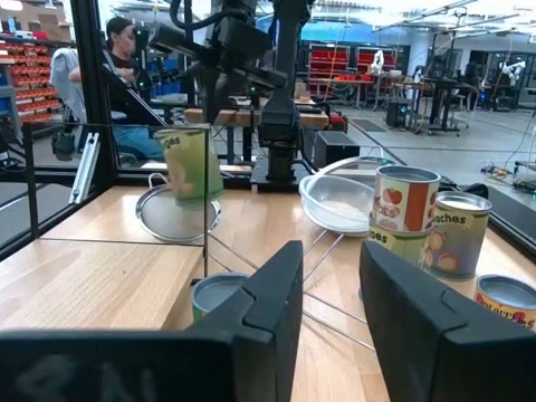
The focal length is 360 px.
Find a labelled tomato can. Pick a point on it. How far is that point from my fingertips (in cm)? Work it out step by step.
Where the fingertips would meet: at (335, 262), depth ~ 10.9 cm
Labelled tomato can: at (405, 183), depth ~ 34.7 cm
Ahead = object depth - fingertip depth = 34.7 - 10.9 = 23.8 cm
Right of the fingertips ~ 9.1 cm
Down from the fingertips ~ -3.5 cm
Total distance = sqrt(ahead**2 + right**2 + down**2) = sqrt(23.8**2 + 9.1**2 + (-3.5)**2) = 25.7 cm
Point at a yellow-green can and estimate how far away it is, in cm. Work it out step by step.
Pixel: (408, 243)
Opposite edges: (369, 236), (427, 249)
Apparent size = sqrt((427 - 369)**2 + (249 - 236)**2) = 59 px
Actual size ~ 6.1 cm
Depth = focal length * actual size / apparent size = 360 * 6.1 / 59 = 37.2 cm
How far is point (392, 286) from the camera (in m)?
0.078
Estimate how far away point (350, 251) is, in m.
0.522
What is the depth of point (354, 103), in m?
5.271
